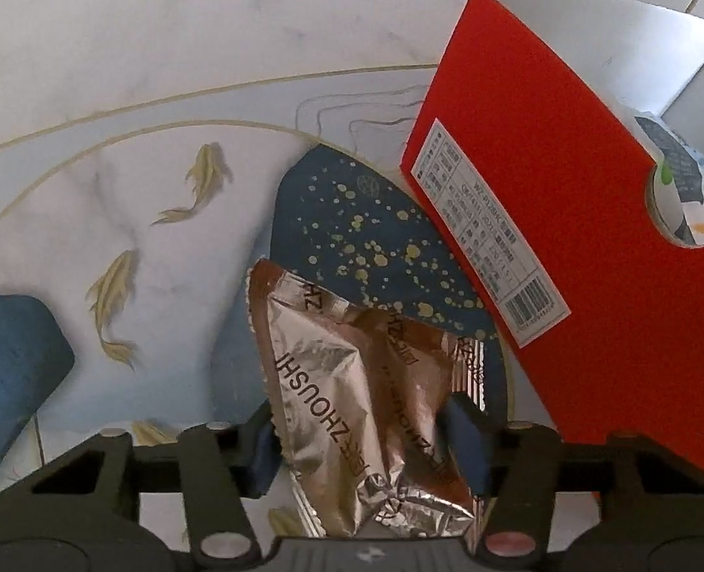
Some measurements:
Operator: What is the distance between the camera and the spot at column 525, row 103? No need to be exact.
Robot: Looks like 15 cm.
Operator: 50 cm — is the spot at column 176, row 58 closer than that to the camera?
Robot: Yes.
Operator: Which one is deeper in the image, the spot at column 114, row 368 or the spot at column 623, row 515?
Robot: My answer is the spot at column 114, row 368.
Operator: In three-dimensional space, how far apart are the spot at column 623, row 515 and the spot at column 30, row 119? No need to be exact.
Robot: approx 29 cm
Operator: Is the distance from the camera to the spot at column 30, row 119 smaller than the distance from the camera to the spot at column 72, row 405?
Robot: No.
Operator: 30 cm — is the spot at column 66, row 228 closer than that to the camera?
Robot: Yes.
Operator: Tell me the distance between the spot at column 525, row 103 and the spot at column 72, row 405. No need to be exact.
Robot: That's roughly 19 cm.
